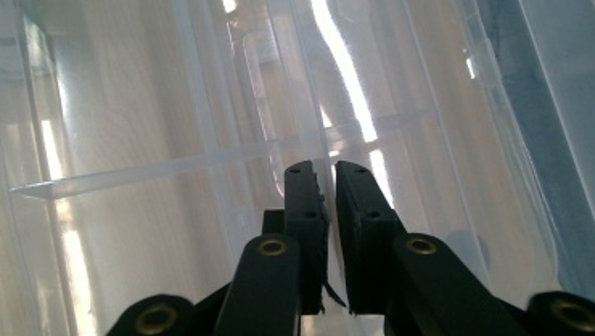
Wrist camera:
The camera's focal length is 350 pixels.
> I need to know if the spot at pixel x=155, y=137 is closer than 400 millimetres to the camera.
Yes.
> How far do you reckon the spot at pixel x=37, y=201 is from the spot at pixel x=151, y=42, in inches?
5.2 inches.
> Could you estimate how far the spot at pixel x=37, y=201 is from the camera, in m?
0.220 metres.
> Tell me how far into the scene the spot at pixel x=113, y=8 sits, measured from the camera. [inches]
9.8 inches.
